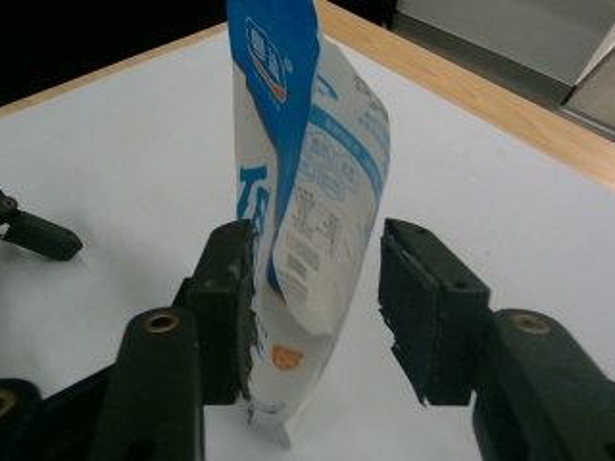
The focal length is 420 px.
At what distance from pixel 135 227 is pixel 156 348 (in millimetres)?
243

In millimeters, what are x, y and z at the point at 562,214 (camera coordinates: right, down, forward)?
(190, -12, 324)

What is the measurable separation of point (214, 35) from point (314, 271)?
42.3 centimetres

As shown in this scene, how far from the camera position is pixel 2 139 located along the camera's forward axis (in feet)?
1.071

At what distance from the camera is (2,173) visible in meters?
0.304

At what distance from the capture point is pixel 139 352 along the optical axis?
61 mm

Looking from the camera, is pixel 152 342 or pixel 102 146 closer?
pixel 152 342

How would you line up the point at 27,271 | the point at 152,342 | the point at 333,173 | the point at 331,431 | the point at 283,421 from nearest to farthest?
the point at 152,342, the point at 333,173, the point at 283,421, the point at 331,431, the point at 27,271

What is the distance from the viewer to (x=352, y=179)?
0.362 feet

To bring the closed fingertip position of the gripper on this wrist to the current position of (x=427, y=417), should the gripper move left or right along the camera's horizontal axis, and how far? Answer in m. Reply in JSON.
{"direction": "right", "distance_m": 0.061}

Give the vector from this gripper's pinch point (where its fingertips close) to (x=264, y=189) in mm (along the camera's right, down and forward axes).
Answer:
(-17, -21, 37)

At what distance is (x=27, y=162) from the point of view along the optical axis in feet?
1.026

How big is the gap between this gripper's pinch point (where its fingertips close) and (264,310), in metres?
0.020

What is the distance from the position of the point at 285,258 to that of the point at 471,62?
1822mm

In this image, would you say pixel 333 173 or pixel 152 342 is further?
pixel 333 173

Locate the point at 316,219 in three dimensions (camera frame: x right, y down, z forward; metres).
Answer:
(0.002, -0.003, 0.108)

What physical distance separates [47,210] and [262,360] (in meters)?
0.236

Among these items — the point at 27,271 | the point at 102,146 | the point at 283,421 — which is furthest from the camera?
the point at 102,146

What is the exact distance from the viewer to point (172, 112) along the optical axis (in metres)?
0.364

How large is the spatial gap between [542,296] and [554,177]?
0.122 m

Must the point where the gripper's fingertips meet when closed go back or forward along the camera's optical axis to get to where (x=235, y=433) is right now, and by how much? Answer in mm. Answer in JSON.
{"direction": "forward", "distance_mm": 98}

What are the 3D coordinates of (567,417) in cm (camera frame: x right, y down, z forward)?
(3.2, 2.3, 5.3)

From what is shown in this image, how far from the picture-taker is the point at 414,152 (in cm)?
35.4

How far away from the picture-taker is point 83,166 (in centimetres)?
31.5

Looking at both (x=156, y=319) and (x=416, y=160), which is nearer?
(x=156, y=319)

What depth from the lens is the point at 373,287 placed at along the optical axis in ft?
0.888

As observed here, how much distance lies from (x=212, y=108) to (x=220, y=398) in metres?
0.334
